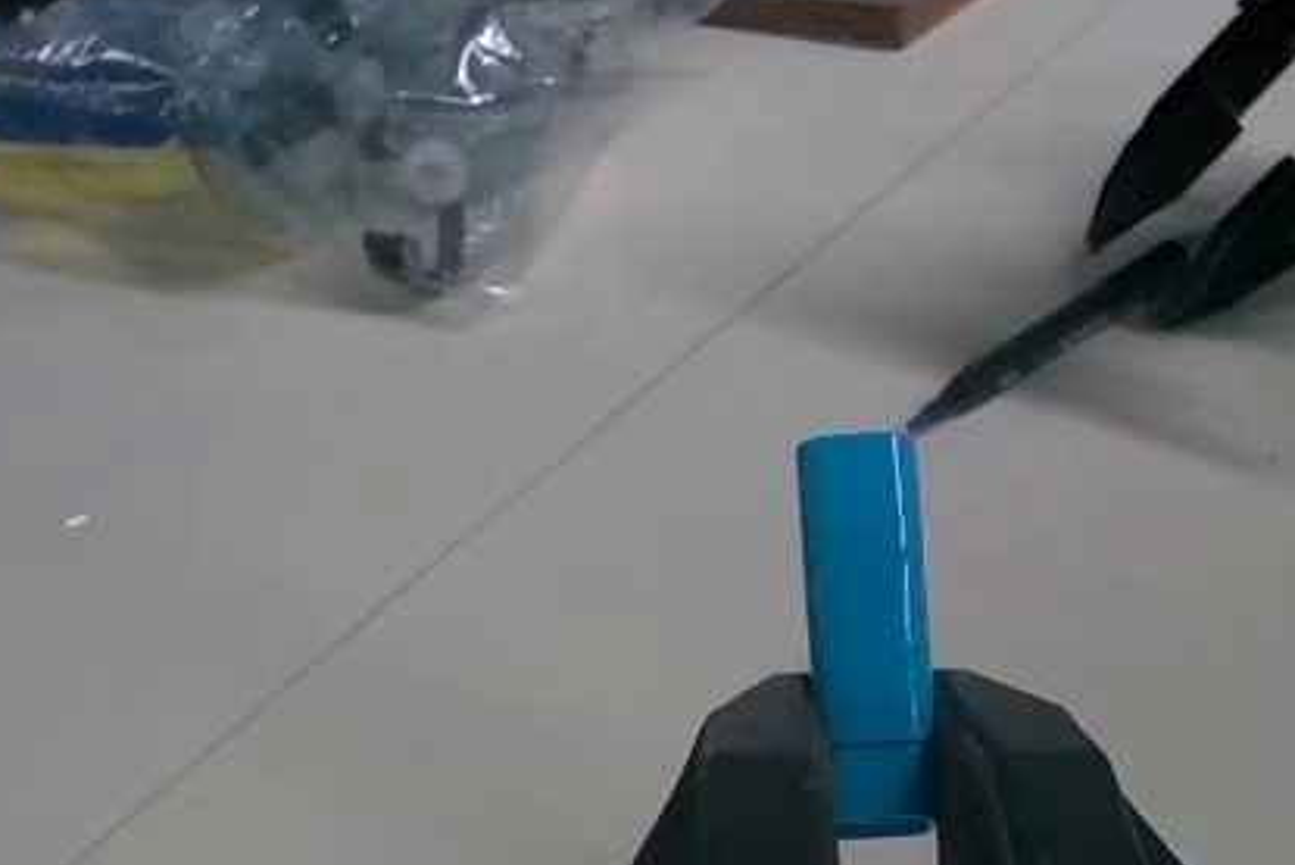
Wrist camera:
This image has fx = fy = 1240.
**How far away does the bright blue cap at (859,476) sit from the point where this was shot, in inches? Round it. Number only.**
4

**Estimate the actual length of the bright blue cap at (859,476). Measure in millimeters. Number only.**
34

